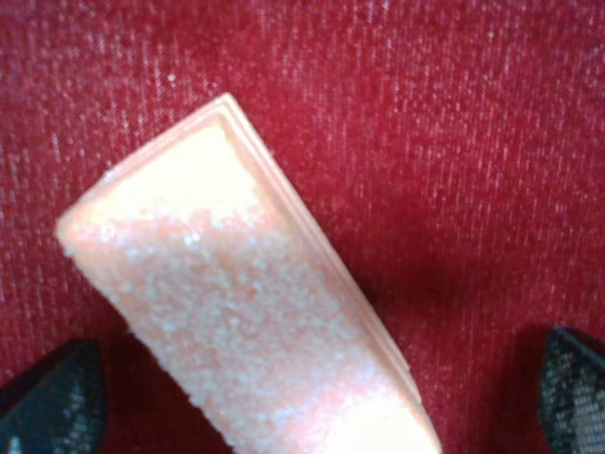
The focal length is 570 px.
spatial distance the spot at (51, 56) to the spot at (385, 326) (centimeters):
8
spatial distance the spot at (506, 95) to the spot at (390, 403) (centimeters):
6
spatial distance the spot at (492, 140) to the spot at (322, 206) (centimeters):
3
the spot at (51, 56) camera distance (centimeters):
10
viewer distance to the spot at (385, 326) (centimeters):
12
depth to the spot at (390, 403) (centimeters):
9
